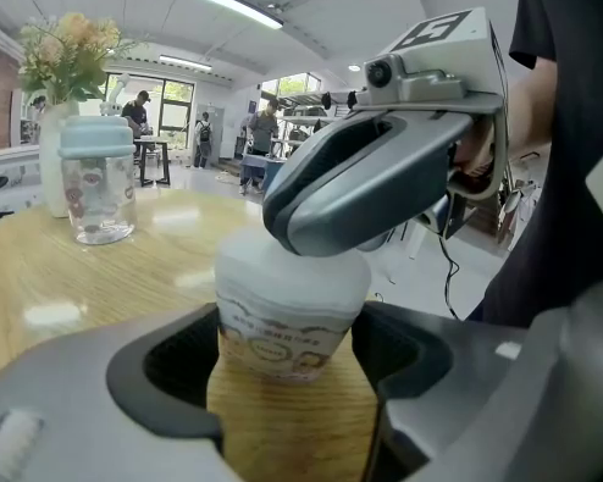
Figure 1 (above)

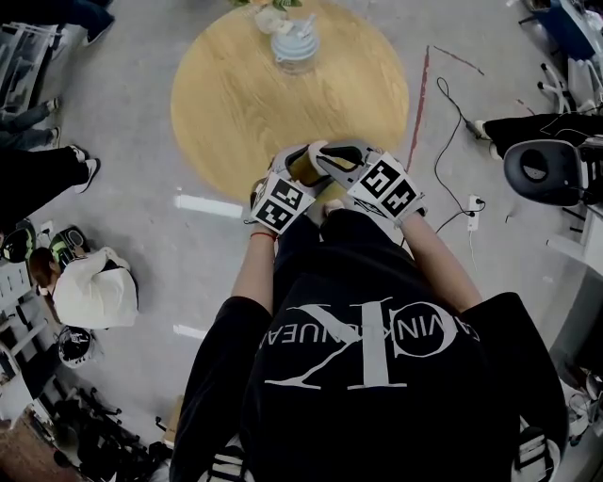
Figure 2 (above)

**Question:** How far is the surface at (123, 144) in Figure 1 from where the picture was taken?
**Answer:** 13.9 centimeters

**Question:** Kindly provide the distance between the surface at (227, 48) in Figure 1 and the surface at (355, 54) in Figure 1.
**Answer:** 271.5 centimeters

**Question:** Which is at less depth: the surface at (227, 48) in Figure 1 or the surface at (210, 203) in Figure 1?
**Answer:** The surface at (210, 203) in Figure 1

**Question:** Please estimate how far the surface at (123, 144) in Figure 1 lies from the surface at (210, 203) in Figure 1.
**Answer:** 21.7 centimeters

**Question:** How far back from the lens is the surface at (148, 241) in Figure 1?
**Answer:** 18.4 centimeters

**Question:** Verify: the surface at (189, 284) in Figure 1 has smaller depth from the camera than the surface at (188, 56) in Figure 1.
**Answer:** Yep

